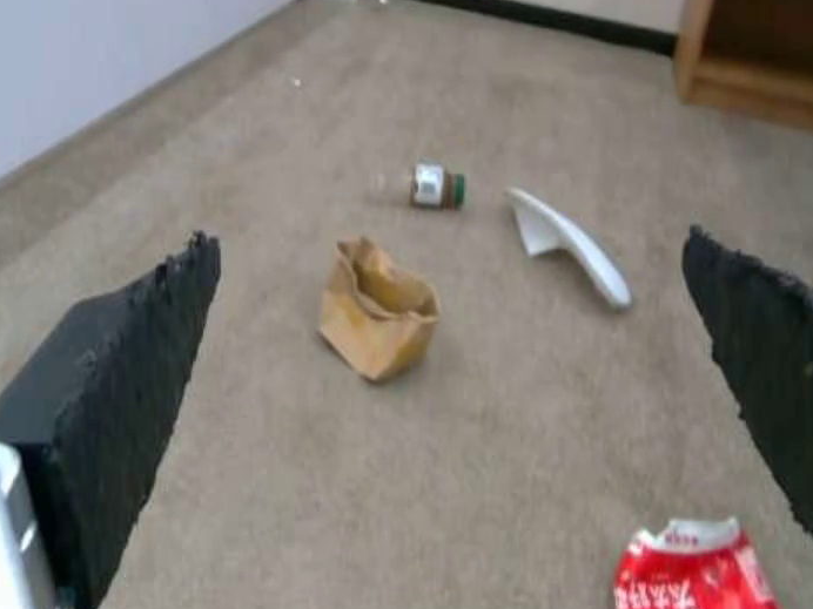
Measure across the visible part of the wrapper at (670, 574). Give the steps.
Actual size ~ 14.2 cm
Opposite edges: (615, 574), (763, 574)
Apparent size = 763 - 615 = 148 px
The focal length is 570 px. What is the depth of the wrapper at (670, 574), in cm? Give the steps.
Distance = focal length * actual size / apparent size = 570 * 14.2 / 148 = 54.7 cm
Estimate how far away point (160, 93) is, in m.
1.243
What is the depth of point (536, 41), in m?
1.684
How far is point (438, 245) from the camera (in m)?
0.930
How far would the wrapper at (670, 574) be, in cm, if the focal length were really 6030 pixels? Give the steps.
Distance = focal length * actual size / apparent size = 6030 * 14.2 / 148 = 578.6 cm
